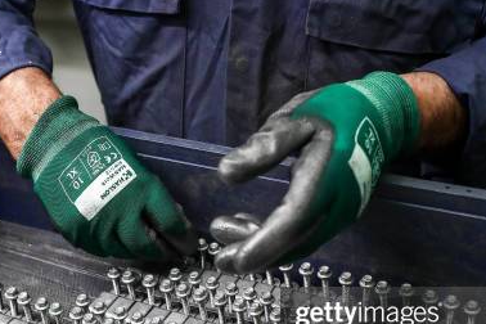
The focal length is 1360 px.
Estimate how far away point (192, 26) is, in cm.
130.6
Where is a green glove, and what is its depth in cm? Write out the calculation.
Position in the image: (319, 167)
Endpoints: (219, 268), (401, 80)
Span in the image = √((401 − 219)² + (268 − 80)²) = 262 px
Actual span ≈ 20.0 cm
Depth = focal length × actual span ÷ span in the image = 1360 × 20.0 ÷ 262 = 103.8 cm
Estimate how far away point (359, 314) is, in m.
1.11
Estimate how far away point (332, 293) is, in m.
1.15
